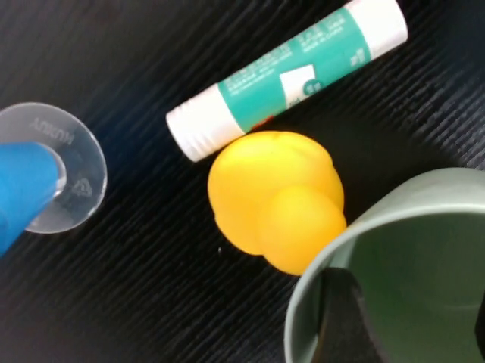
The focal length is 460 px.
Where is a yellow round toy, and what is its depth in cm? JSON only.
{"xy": [276, 200], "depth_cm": 14.8}
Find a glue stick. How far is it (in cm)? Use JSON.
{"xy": [288, 76], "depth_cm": 15.3}
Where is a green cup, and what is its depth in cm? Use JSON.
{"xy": [409, 250], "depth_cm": 17.7}
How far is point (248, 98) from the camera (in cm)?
15.5
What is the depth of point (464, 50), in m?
0.167
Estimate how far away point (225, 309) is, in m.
0.192
